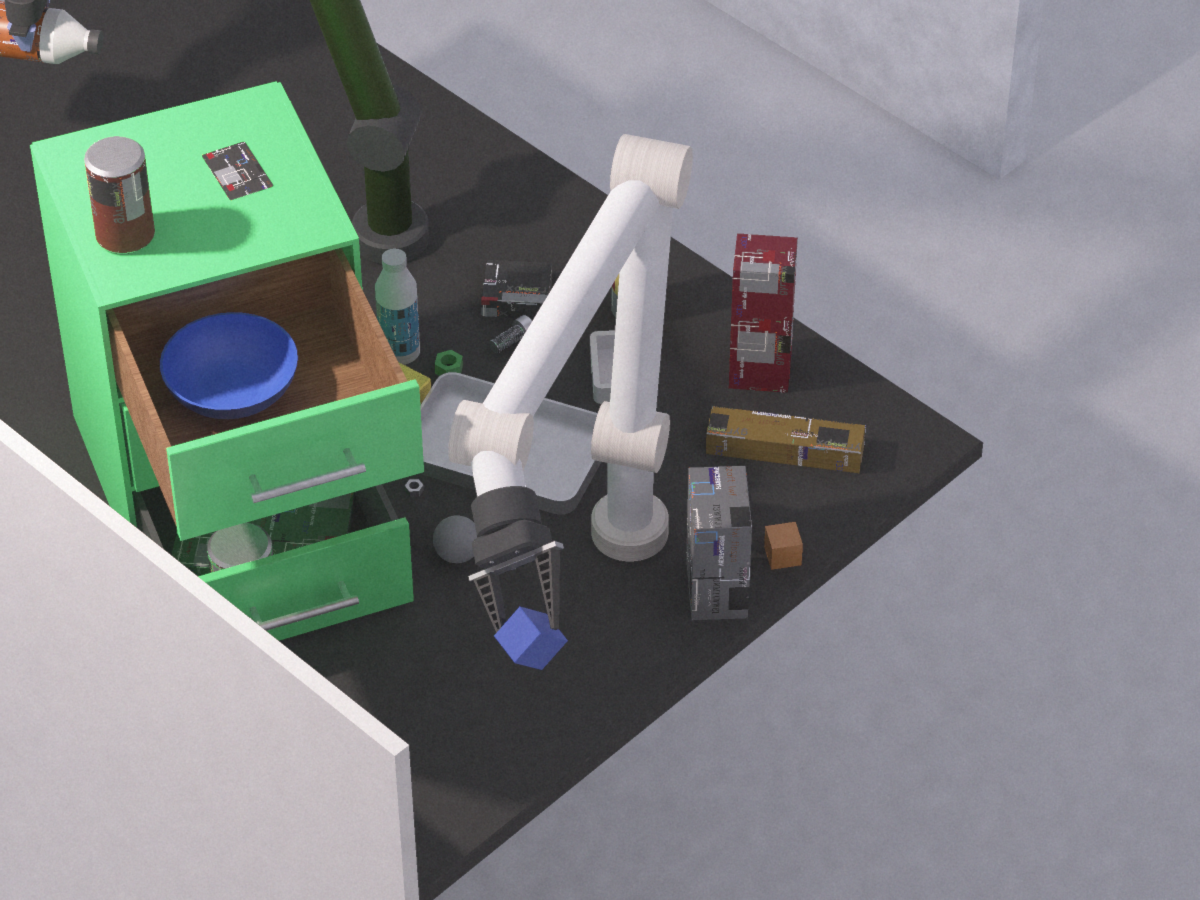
> Where along the depth axis is the bolt seen at (511, 334), counting from the camera (feet)?
14.3ft
> Check whether the nut seen at (448, 359) lies at a greater depth than the spot at pixel (495, 459). (Y/N)
Y
> Give the depth of the box seen at (762, 312) relative to the camera. In feet, please.
13.8ft
